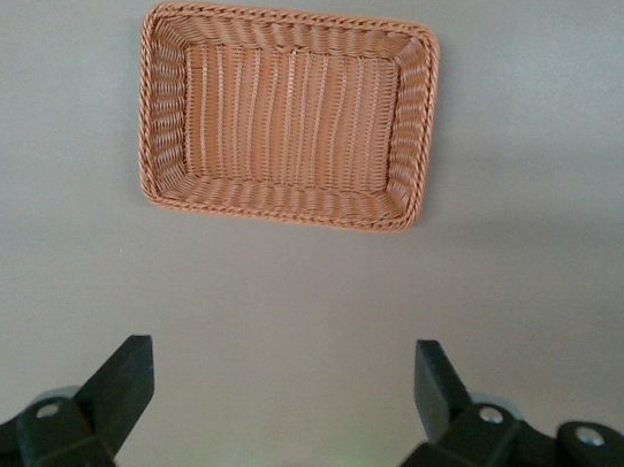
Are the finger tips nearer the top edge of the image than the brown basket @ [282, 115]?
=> No.
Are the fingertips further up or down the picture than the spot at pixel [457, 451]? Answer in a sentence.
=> In the picture, the fingertips appear further up.
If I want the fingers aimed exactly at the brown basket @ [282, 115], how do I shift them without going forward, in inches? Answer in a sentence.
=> The sideways and vertical offset from the gripper's axis to the brown basket is 1.2 inches to the left and 5.1 inches up.
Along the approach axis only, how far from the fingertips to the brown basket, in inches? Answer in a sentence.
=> Only counting the approach direction, the brown basket is forward of the fingertip plane by 16.9 inches.
